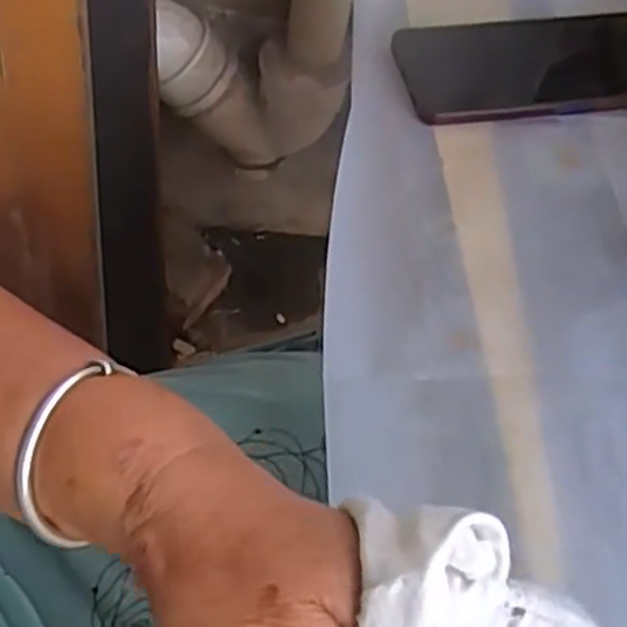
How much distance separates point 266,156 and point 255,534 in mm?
595

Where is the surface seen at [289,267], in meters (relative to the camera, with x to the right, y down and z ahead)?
(-0.029, -0.056, 1.021)

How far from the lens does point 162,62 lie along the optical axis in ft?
2.23

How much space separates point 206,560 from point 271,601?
2.1 centimetres

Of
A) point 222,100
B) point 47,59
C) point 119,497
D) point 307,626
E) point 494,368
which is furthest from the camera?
point 222,100

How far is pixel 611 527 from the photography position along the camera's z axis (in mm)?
358

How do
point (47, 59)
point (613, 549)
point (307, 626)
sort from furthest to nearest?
point (47, 59) > point (613, 549) > point (307, 626)

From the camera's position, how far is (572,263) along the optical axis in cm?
43.5

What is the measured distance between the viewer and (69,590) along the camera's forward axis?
401mm

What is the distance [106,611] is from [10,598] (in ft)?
0.16

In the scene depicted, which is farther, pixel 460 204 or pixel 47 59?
pixel 47 59

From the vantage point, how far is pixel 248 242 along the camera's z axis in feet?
3.29

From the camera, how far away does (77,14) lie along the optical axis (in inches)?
23.50

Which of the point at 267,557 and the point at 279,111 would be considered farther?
the point at 279,111

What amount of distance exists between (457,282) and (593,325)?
65 mm

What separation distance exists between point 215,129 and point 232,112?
2.5 centimetres

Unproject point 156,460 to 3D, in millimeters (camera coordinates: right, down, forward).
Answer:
(-45, 42, 244)

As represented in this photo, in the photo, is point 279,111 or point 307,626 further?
point 279,111

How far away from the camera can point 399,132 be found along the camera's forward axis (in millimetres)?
478

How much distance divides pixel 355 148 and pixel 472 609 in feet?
0.96

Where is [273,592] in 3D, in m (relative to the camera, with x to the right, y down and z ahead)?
(-0.010, 0.067, 0.211)

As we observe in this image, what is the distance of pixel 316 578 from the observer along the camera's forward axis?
213 mm

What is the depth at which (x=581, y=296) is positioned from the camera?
421 millimetres
